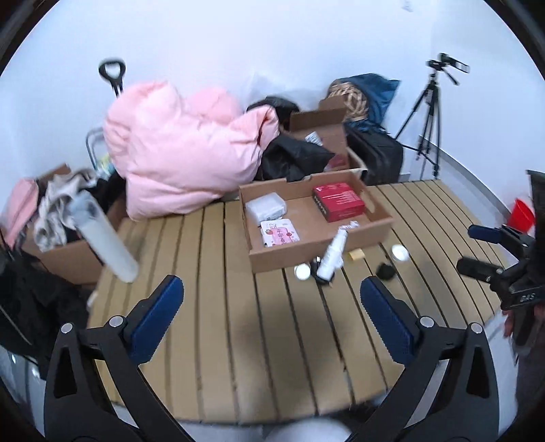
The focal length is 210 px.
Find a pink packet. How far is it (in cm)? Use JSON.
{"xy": [279, 233], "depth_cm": 44.6}
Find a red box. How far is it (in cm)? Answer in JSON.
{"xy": [337, 201], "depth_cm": 48.3}
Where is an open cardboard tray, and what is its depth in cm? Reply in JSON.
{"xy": [289, 258], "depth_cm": 38.5}
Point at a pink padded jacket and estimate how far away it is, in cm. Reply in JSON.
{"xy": [184, 150], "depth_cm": 44.3}
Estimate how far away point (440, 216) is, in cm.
47.7
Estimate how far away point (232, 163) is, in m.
0.49
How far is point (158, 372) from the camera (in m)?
0.25
